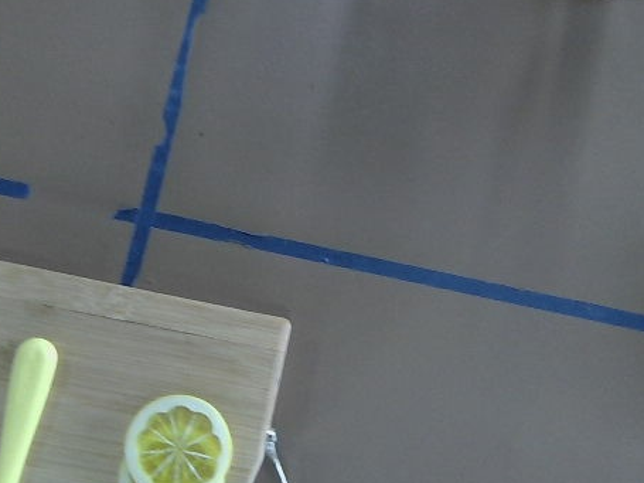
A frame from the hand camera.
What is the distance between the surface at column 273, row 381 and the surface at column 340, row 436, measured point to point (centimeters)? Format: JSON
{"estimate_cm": 5.4}
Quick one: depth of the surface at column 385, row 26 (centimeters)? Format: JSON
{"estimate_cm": 41.0}
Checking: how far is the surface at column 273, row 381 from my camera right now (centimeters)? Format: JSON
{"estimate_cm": 38.0}
